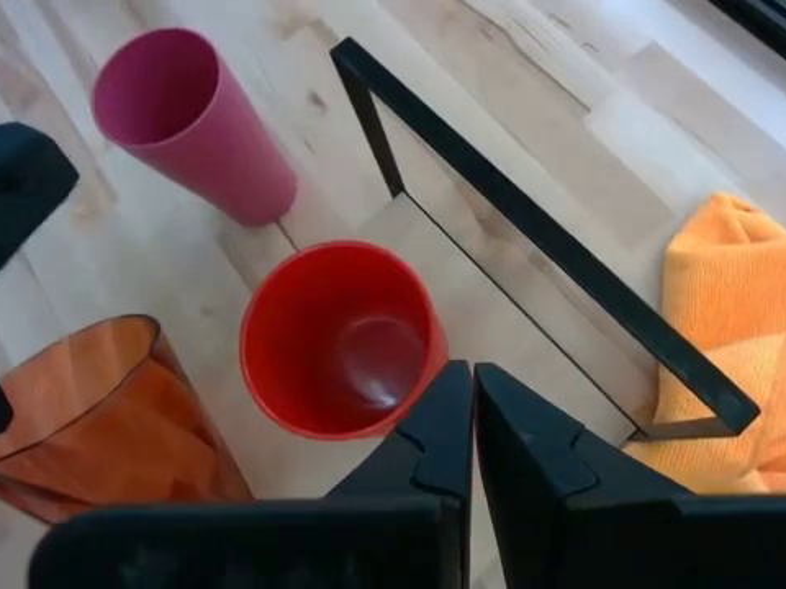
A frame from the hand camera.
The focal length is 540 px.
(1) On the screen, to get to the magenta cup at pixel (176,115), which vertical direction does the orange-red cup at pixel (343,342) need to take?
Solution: up
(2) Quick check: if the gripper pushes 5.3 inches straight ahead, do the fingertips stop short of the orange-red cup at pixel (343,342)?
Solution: yes
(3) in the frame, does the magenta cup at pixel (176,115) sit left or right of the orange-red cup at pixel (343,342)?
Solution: left
